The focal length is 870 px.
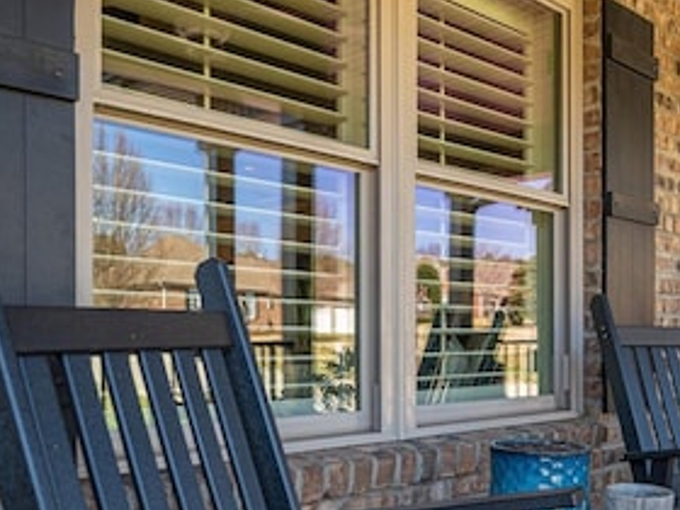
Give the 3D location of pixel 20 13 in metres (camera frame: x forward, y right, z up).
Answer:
(1.83, -0.60, 0.45)

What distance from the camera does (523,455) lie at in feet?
6.69

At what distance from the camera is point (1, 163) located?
1.77m

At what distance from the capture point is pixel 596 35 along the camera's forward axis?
3.36 meters

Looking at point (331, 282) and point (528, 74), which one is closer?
point (331, 282)

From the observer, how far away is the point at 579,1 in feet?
11.2

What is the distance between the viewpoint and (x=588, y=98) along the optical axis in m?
3.35

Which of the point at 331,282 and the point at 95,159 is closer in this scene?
the point at 95,159

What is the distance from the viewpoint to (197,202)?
90.4 inches

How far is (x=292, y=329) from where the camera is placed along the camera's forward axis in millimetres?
2457

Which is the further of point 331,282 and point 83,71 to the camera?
point 331,282

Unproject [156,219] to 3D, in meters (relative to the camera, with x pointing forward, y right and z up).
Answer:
(2.21, -0.43, 0.08)

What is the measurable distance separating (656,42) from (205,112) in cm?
232

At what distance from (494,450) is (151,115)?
1.15 m

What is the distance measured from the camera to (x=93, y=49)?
2070mm

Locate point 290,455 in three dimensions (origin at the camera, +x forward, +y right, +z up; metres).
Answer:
(2.28, -0.13, -0.52)

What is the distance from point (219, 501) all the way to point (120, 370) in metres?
0.28

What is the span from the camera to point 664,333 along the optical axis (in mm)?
2880

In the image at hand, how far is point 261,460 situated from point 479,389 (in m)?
1.52

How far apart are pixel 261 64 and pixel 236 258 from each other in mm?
538

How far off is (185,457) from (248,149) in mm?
1068

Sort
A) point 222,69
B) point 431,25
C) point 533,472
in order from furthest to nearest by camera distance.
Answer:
point 431,25
point 222,69
point 533,472

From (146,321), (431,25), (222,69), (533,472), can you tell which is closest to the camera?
(146,321)
